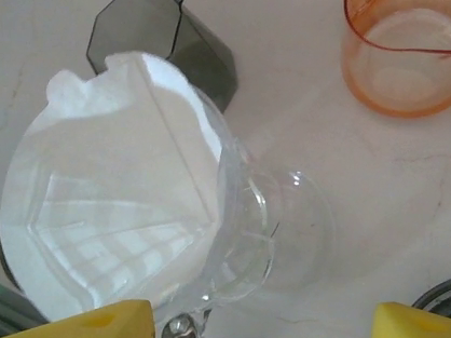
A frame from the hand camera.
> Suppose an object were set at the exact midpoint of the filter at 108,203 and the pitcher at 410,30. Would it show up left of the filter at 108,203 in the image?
no
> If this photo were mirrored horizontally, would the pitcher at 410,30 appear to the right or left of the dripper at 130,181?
left
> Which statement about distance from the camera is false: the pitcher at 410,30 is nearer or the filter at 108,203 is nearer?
the pitcher is nearer
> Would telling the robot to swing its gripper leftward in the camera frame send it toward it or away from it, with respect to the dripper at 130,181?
toward it
